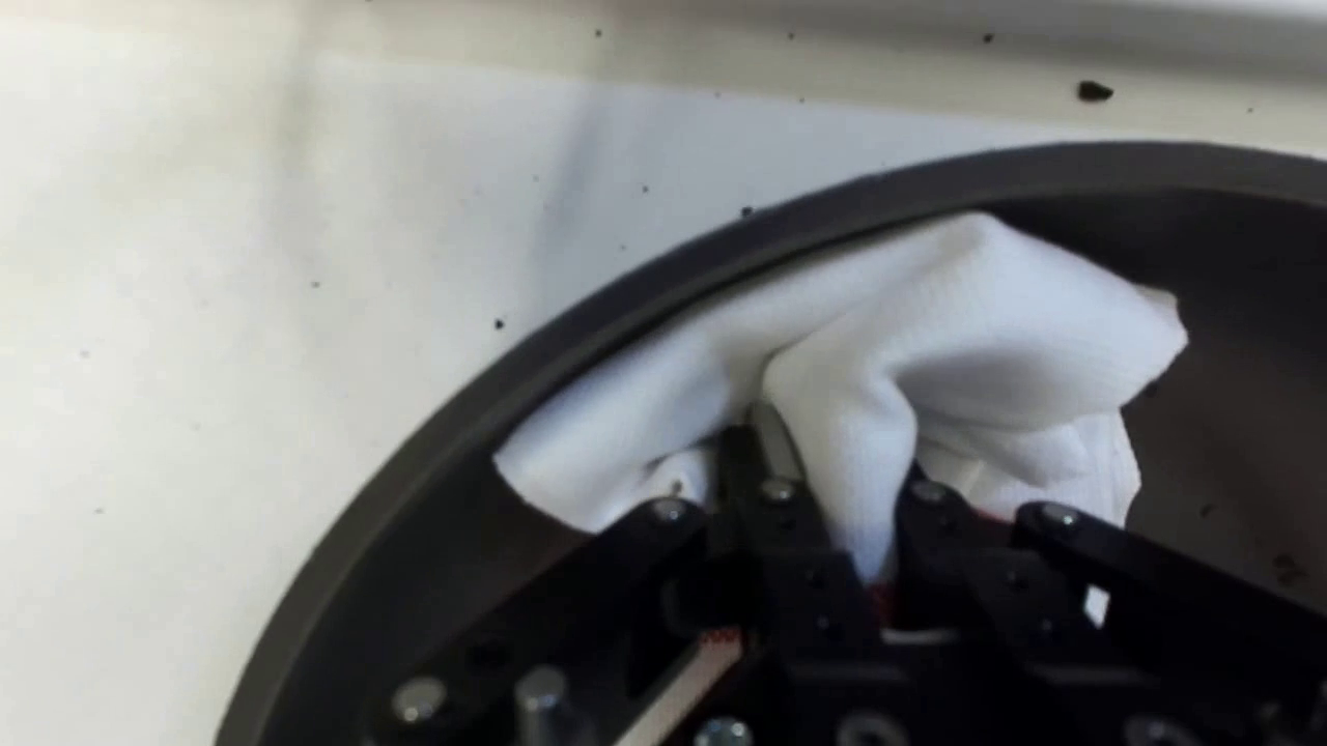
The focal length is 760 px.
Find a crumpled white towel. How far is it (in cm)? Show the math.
Position in the image: (994, 320)
Opposite edges: (809, 261), (883, 575)
Size in the image = sqrt((883 - 809)^2 + (575 - 261)^2) = 323 px
True size ≈ 5.6 cm
Distance from the camera = focal length * true size / size in the image = 760 * 5.6 / 323 = 13.2 cm
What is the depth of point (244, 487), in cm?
17.7
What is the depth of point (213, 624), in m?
0.184
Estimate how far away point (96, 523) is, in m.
0.177
